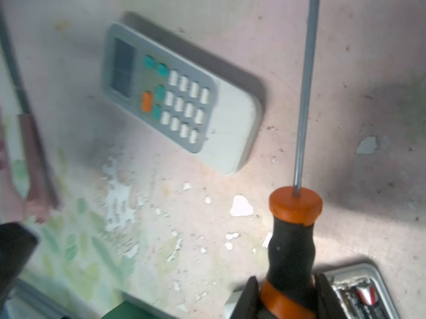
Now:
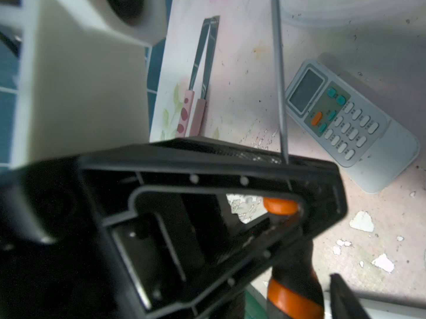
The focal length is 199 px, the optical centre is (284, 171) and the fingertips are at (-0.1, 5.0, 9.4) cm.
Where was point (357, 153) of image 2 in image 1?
[200, 132]
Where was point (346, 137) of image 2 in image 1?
[183, 116]
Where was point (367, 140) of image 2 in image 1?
[205, 112]
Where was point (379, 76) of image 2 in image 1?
[202, 28]
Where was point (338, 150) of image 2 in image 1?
[181, 135]
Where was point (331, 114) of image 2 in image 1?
[158, 90]
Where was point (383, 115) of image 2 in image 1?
[209, 76]
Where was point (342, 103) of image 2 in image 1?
[165, 73]
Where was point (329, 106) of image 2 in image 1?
[153, 81]
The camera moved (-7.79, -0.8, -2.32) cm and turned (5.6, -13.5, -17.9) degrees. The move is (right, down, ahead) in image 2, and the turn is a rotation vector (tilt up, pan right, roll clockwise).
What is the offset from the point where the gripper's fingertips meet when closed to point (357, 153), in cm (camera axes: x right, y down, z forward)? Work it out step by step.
Same point in image 1: (200, 132)
Lens distortion: small
With the camera's turn undone = (200, 132) rotated by (-5.6, 13.5, 17.9) degrees = (263, 138)
Shift in x = 263 - 357 = -94 px
Pixels from centre = 263 - 284 = -21 px
Depth = (focal length * move right - pixels from centre * move ahead) / shift = (199 * (-7.79) - (-21) * (-2.32)) / (-94) = (-1550.21 - 48.72) / (-94) = -1598.93 / (-94) = 17.0 cm
Right of the camera = (x - centre x) * depth / focal length = (357 - 284) * 17.0 / 199 = 6.2 cm
Down from the camera = (y - centre y) * depth / focal length = (153 - 171) * 17.0 / 199 = -1.5 cm
From the fingertips = (right, down, depth) - fingertips = (6.2, -1.5, 17.0) - (-0.1, 5.0, 9.4) = (6.3, -6.5, 7.6) cm
Between the fingers? no
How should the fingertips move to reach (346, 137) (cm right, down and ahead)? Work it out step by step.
Same point in image 1: (183, 116)
Lens distortion: small
With the camera's turn undone = (183, 116) rotated by (-5.6, 13.5, 17.9) degrees = (254, 121)
Shift in x = 254 - 346 = -92 px
Pixels from centre = 254 - 284 = -30 px
Depth = (focal length * move right - pixels from centre * move ahead) / shift = (199 * (-7.79) - (-30) * (-2.32)) / (-92) = (-1550.21 - 69.6) / (-92) = -1619.81 / (-92) = 17.6 cm
Right of the camera ≈ 5.5 cm
Down from the camera ≈ -2.8 cm
From the fingertips = (right, down, depth) - fingertips = (5.5, -2.8, 17.6) - (-0.1, 5.0, 9.4) = (5.6, -7.8, 8.2) cm
Between the fingers? no
